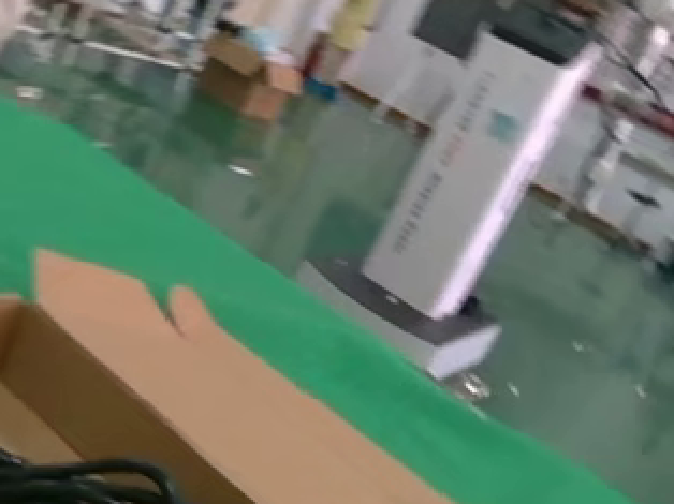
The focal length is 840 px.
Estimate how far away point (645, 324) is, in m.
4.68
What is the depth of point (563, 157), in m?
5.54
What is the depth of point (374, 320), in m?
2.34
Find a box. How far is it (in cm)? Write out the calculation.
Position in the image: (245, 82)
Edges: (208, 60), (288, 102)
Span in pixels = √((288 − 208)² + (102 − 60)²) = 90 px
Actual span ≈ 58.5 cm
Depth = focal length × actual span ÷ span in pixels = 840 × 58.5 ÷ 90 = 546.0 cm
